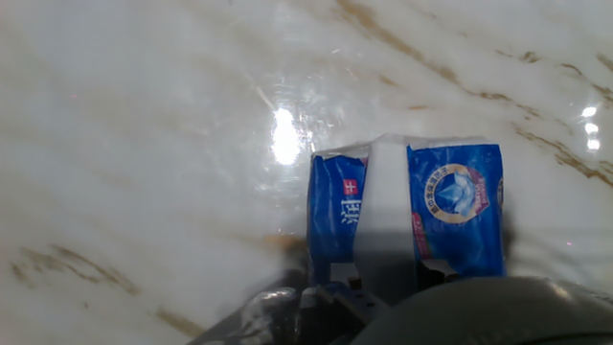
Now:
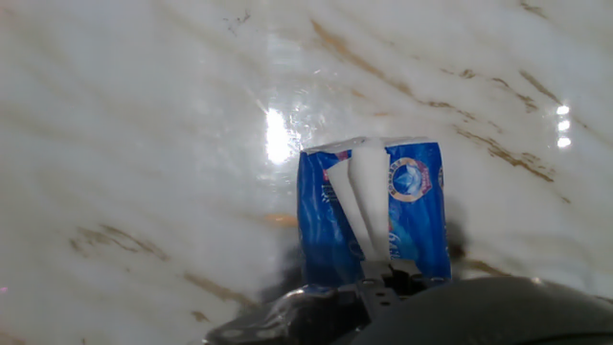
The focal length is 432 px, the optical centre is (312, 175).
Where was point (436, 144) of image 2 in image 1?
[496, 146]
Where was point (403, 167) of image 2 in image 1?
[450, 176]
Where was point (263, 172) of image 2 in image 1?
[264, 180]
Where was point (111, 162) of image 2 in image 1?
[67, 164]
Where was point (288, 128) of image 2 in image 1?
[297, 125]
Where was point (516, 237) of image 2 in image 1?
[590, 269]
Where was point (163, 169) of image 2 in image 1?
[134, 174]
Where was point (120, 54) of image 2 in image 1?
[82, 25]
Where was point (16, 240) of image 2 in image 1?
out of view
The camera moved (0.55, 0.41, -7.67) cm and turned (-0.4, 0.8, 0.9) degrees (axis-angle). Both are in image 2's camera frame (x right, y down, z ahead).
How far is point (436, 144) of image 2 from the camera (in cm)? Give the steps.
Same point in image 1: (496, 146)
Lens distortion: small
Without the rotation = (496, 146) rotated by (0.4, -0.8, -0.9) degrees = (489, 140)
Shift in x = 489 − 436 = 53 px
Pixels from centre = 489 − 312 = 177 px
Depth = (focal length × move right − pixels from centre × move ahead) / shift = (432 × 0.55 − 177 × (-7.67)) / 53 = (237.6 − (-1357.59)) / 53 = 1595.19 / 53 = 30.1 cm
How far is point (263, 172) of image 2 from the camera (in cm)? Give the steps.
Same point in image 1: (264, 180)
Lens distortion: small
Without the rotation = (264, 180) rotated by (0.4, -0.8, -0.9) degrees = (258, 178)
Shift in y = 178 − 172 = 6 px, too small to triangulate
Depth by eye ≈ 33.5 cm
